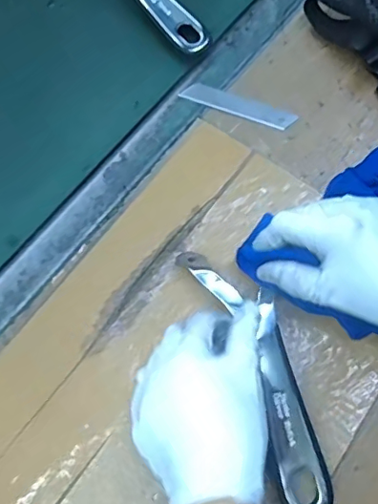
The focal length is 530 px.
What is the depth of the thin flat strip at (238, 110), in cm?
47.1
